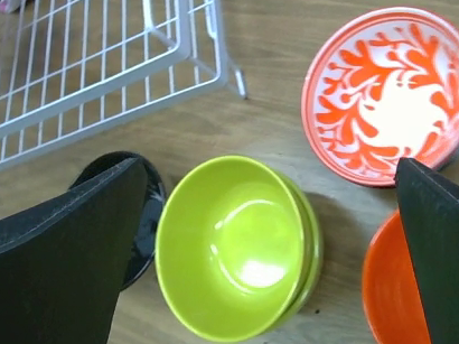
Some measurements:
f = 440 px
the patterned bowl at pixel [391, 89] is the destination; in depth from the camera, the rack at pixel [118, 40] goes closer
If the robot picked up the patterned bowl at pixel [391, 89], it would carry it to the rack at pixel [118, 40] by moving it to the left in the frame.
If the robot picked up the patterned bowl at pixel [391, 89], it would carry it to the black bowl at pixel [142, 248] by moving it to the left in the frame.
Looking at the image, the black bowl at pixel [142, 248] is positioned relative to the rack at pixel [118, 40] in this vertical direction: down.
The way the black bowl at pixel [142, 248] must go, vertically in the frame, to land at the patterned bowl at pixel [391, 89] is up.
